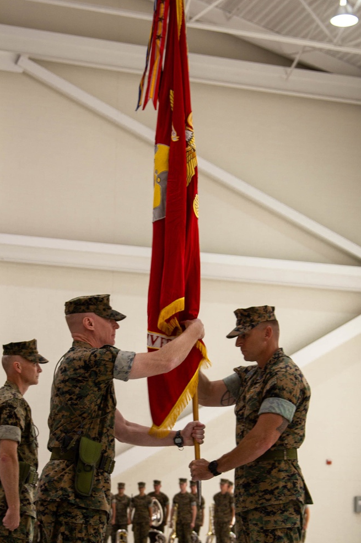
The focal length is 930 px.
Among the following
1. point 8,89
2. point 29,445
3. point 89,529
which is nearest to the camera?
point 89,529

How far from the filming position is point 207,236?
783 inches

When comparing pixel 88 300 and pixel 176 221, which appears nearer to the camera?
pixel 88 300

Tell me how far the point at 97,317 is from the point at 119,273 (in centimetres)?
1480

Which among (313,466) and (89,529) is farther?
(313,466)

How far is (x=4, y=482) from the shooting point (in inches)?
184

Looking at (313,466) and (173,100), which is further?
(313,466)

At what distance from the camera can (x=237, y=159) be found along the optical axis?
67.1 ft

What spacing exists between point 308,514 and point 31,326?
695cm

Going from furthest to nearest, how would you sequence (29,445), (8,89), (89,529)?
(8,89)
(29,445)
(89,529)

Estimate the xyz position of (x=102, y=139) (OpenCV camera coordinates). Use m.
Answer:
(-1.61, -2.72, 19.29)

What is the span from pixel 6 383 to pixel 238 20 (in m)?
16.6

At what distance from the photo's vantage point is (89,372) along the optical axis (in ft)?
13.1

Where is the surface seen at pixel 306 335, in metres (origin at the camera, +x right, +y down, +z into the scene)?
(2.77, 1.40, 20.37)

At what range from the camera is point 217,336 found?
767 inches

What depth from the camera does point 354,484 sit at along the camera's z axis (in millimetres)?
19971

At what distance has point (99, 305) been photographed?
4.19 metres

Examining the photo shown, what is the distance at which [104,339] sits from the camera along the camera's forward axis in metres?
4.19

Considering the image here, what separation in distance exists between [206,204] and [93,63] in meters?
3.76

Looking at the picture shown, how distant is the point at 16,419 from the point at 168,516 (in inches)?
534

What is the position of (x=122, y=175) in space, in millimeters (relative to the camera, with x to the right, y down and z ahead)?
(-1203, -1988, 19358)

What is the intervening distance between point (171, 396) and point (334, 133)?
57.4 ft

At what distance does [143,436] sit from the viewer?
4.38m
